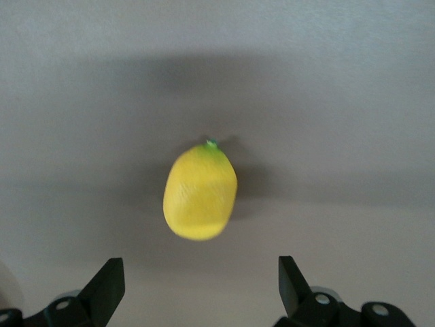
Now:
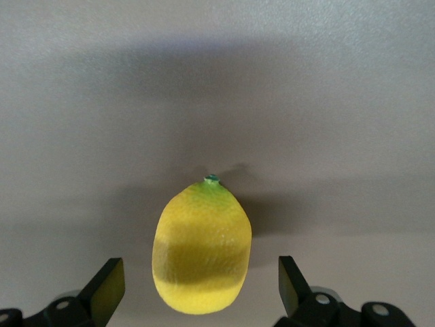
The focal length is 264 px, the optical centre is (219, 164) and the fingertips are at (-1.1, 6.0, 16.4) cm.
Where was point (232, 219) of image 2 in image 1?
[224, 170]
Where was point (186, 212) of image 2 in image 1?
[193, 162]
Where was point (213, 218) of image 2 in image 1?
[211, 167]
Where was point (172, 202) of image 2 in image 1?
[181, 156]
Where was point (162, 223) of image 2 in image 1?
[174, 169]
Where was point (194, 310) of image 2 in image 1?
[193, 237]
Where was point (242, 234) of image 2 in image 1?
[231, 181]
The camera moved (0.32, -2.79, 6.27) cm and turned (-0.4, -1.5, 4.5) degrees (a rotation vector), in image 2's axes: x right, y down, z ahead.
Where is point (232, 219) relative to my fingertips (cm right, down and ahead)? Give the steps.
Match in image 1: (224, 170)
Lens distortion: small
Without the rotation = (224, 170) rotated by (0.4, 1.5, -4.5) degrees = (231, 167)
Shift in y = 167 - 219 = -52 px
Pixels from centre = 167 - 164 = 3 px
Depth = (focal length * move down - pixels from centre * move ahead) / shift = (264 * (-2.79) - 3 * 6.27) / (-52) = (-736.56 - 18.81) / (-52) = -755.37 / (-52) = 14.5 cm
Right of the camera = (x - centre x) * depth / focal length = (232 - 219) * 14.5 / 264 = 0.7 cm
Down from the camera = (y - centre y) * depth / focal length = (219 - 164) * 14.5 / 264 = 3.0 cm
Offset = (right, down, depth) - fingertips = (0.7, 3.0, 14.5) - (-1.1, 6.0, 16.4) = (1.8, -3.0, -1.9) cm
Would closing now pinch that exact spot? no
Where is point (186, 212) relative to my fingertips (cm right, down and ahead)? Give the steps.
Match in image 1: (193, 162)
Lens distortion: small
Without the rotation = (193, 162) rotated by (0.4, 1.5, -4.5) degrees = (200, 162)
Shift in y = 162 - 212 = -50 px
Pixels from centre = 162 - 164 = -2 px
Depth = (focal length * move down - pixels from centre * move ahead) / shift = (264 * (-2.79) - (-2) * 6.27) / (-50) = (-736.56 - (-12.54)) / (-50) = -724.02 / (-50) = 14.5 cm
Right of the camera = (x - centre x) * depth / focal length = (186 - 219) * 14.5 / 264 = -1.8 cm
Down from the camera = (y - centre y) * depth / focal length = (212 - 164) * 14.5 / 264 = 2.6 cm
Offset = (right, down, depth) - fingertips = (-1.8, 2.6, 14.5) - (-1.1, 6.0, 16.4) = (-0.7, -3.4, -1.9) cm
Would closing now pinch that exact spot? no
